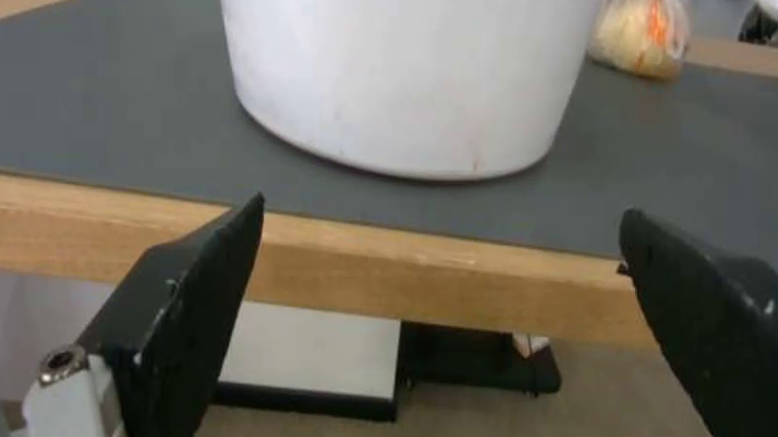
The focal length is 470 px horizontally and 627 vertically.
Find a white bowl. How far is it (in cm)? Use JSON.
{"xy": [406, 20], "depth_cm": 17.3}
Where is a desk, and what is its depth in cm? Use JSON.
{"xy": [375, 271], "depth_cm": 17.7}
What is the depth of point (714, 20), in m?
2.980
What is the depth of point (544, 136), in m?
0.231
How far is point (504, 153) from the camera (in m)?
0.214
